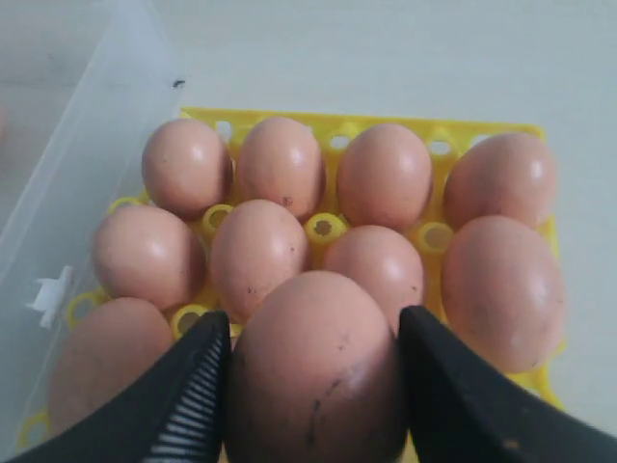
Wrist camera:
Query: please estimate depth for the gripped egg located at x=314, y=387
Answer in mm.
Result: It's about 89mm away.
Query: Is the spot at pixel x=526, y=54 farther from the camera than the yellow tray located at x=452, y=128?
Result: Yes
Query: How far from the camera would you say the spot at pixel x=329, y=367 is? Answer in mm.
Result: 90mm.
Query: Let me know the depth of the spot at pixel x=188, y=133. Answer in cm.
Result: Maybe 20.9cm.
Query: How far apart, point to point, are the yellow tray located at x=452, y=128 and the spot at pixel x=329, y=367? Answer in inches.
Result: About 7.1in, straight-line.
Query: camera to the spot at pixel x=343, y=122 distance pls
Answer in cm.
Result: Approximately 24.7cm.
